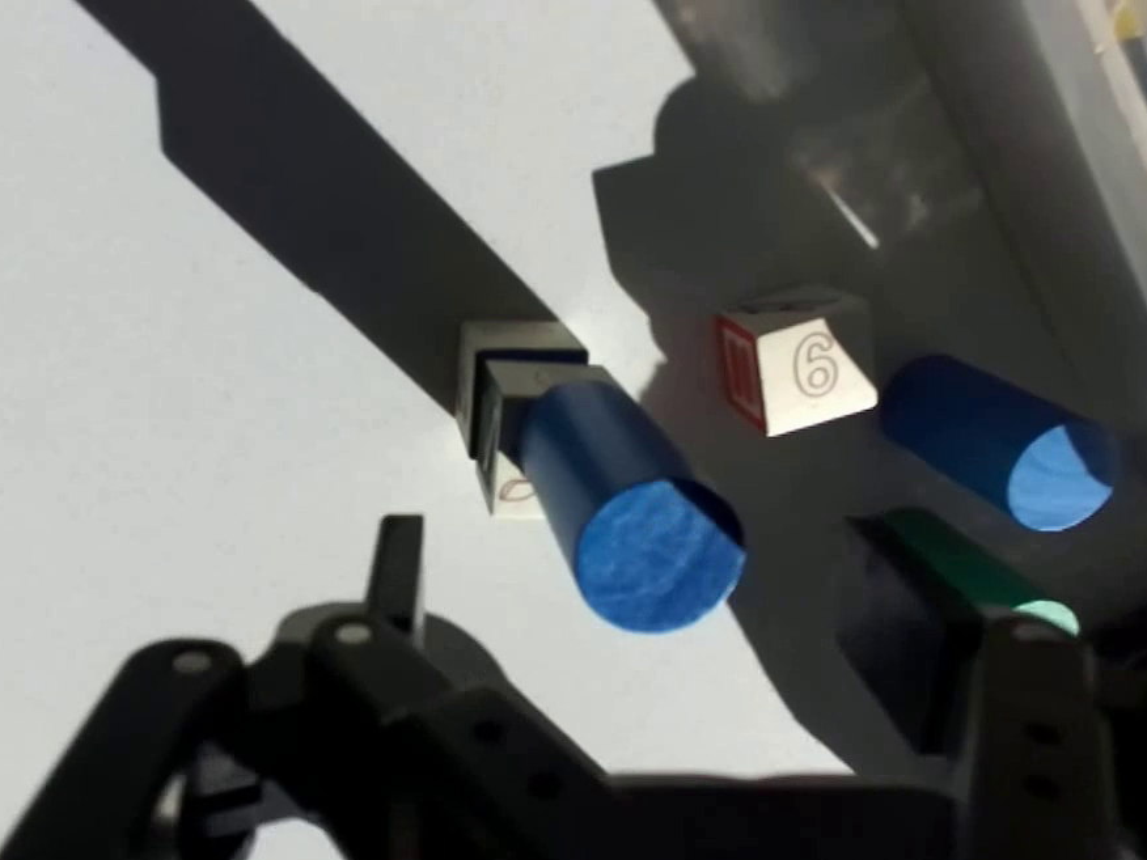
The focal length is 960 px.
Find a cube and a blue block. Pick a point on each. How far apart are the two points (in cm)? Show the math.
Cube: pixel (795, 351), depth ≈ 24.5 cm
Blue block: pixel (1011, 447), depth ≈ 23.3 cm
Difference in the image plane ≈ 5.4 cm
Depth difference = 24.5 − 23.3 = 1.2 cm
Distance = √(difference in the image plane² + depth difference²) = √(5.4² + 1.2²) = 5.5 cm
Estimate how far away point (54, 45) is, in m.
0.227
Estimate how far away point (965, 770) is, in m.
0.090
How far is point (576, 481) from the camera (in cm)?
17.4
